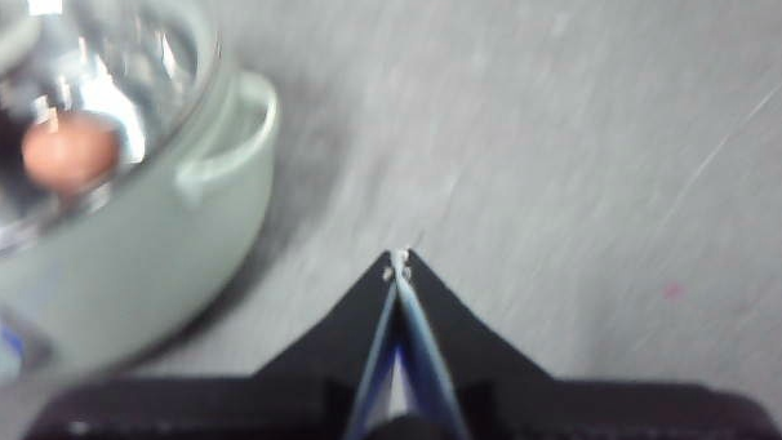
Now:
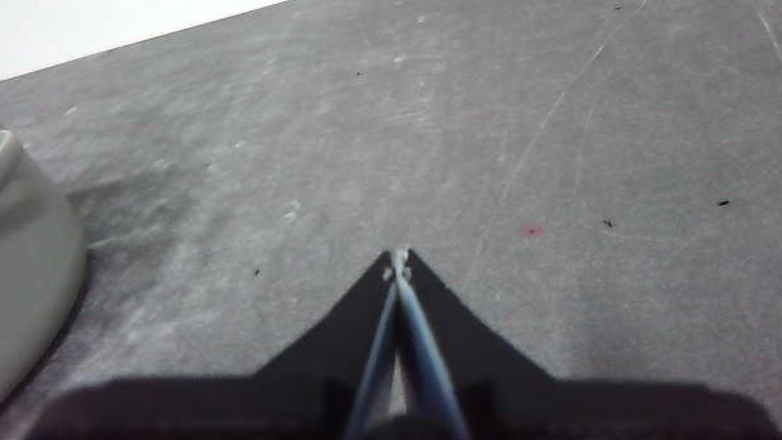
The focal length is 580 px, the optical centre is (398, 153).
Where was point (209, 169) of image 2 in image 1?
[366, 96]
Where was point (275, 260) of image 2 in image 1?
[438, 225]
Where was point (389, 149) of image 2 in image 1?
[546, 139]
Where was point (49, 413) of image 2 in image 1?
on the gripper
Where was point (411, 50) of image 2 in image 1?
[572, 16]
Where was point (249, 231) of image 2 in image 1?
[411, 183]
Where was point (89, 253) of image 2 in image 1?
hidden
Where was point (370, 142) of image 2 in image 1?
[527, 123]
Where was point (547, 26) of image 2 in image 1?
[718, 43]
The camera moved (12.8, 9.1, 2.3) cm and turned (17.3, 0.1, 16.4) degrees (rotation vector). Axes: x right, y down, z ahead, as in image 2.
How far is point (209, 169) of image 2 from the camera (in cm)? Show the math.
In image 1: (366, 96)
Lens distortion: small
With the camera's turn undone = (366, 96) rotated by (-17.3, -0.1, -16.4) degrees = (375, 282)
Shift in x = 375 - 209 = 166 px
Pixels from centre = 375 - 398 = -23 px
Depth = (focal length * move right - pixels from centre * move ahead) / shift = (580 * 12.8 - (-23) * 2.3) / 166 = (7424 - (-52.9)) / 166 = 7476.9 / 166 = 45.0 cm
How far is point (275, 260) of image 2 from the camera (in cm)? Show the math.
In image 1: (438, 225)
Lens distortion: small
With the camera's turn undone = (438, 225) rotated by (-17.3, -0.1, -16.4) degrees = (487, 397)
Shift in x = 487 - 275 = 212 px
Pixels from centre = 487 - 398 = 89 px
Depth = (focal length * move right - pixels from centre * move ahead) / shift = (580 * 12.8 - 89 * 2.3) / 212 = (7424 - 204.7) / 212 = 7219.3 / 212 = 34.1 cm
